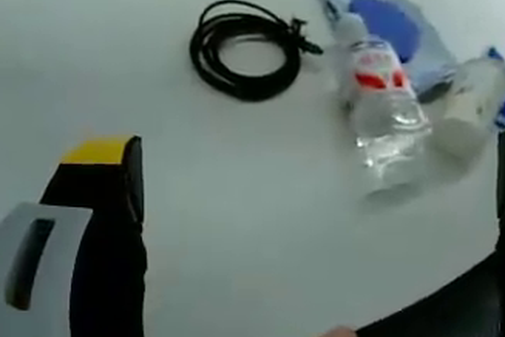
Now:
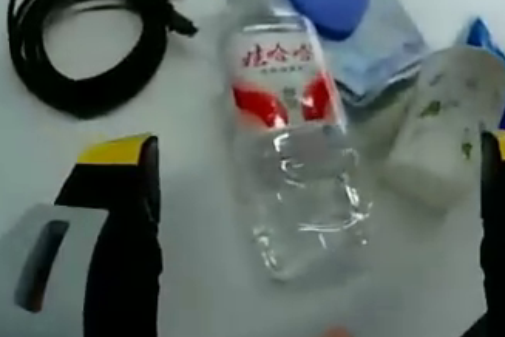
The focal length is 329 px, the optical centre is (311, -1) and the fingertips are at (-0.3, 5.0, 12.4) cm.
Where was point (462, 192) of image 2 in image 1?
[480, 148]
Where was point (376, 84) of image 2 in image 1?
[426, 84]
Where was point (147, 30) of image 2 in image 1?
[287, 51]
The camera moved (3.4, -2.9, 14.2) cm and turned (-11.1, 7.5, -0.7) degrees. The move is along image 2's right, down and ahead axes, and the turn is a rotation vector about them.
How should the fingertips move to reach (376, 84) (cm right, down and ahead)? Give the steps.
In image 1: (426, 84)
Lens distortion: too large to triangulate
Depth by eye ≈ 19.9 cm
Right of the camera ≈ 4.0 cm
Down from the camera ≈ 5.3 cm
Offset = (right, down, depth) − fingertips = (4.0, 5.3, 19.9) − (-0.3, 5.0, 12.4) = (4.3, 0.3, 7.5) cm
Is that point where the fingertips would close? no
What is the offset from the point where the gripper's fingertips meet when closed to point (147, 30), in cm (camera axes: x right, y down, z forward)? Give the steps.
In image 1: (287, 51)
Lens distortion: too large to triangulate
Depth by eye ≈ 17.6 cm
Right of the camera ≈ -9.7 cm
Down from the camera ≈ 1.8 cm
Offset = (right, down, depth) − fingertips = (-9.7, 1.8, 17.6) − (-0.3, 5.0, 12.4) = (-9.4, -3.2, 5.2) cm
Is that point where the fingertips would close? no
